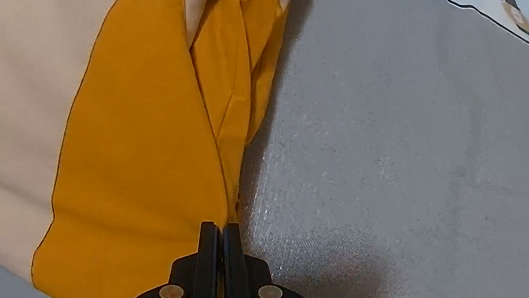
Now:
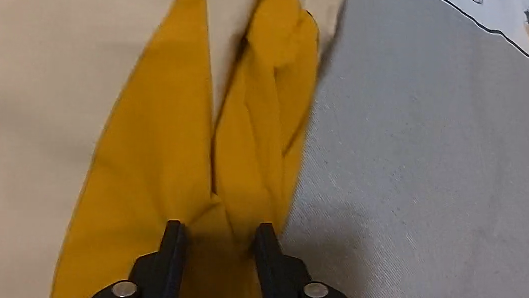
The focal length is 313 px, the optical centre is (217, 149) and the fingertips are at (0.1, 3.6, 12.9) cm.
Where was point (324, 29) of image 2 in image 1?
out of view
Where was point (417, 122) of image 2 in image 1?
[385, 77]
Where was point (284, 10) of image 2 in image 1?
out of view
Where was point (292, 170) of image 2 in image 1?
[264, 93]
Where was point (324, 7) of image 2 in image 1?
out of view
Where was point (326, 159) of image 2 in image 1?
[299, 105]
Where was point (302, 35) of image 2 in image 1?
out of view
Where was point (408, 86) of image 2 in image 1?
[376, 48]
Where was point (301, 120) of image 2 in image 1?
[266, 46]
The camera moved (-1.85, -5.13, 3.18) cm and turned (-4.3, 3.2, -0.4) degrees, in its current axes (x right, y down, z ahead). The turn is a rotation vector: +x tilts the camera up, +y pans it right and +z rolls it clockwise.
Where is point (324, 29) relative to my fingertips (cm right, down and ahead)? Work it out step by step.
Match in image 1: out of view, so can't triangulate
Depth ≈ 14.5 cm
Right of the camera ≈ 5.5 cm
Down from the camera ≈ -6.1 cm
Offset = (right, down, depth) − fingertips = (5.5, -6.1, 14.5) − (0.1, 3.6, 12.9) = (5.4, -9.7, 1.6) cm
If I closed now, would that point be between the fingertips? no
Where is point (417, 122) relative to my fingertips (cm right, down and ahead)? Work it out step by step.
Match in image 1: (385, 77)
Lens distortion: too large to triangulate
Depth ≈ 17.6 cm
Right of the camera ≈ 13.3 cm
Down from the camera ≈ -1.8 cm
Offset = (right, down, depth) − fingertips = (13.3, -1.8, 17.6) − (0.1, 3.6, 12.9) = (13.2, -5.4, 4.7) cm
If I closed now, would that point be between the fingertips? no
